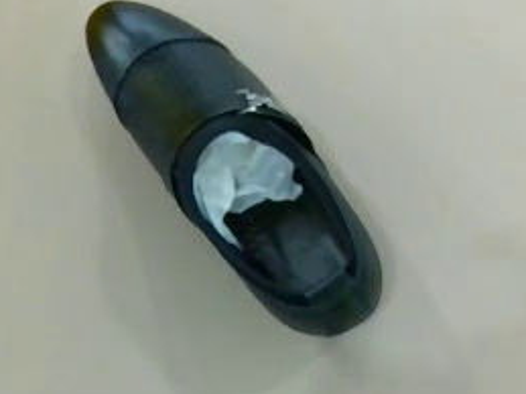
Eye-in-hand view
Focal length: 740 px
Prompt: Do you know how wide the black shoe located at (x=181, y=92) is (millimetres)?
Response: Best guess: 79 mm.

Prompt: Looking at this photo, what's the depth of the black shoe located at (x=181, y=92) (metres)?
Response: 0.426 m or so.

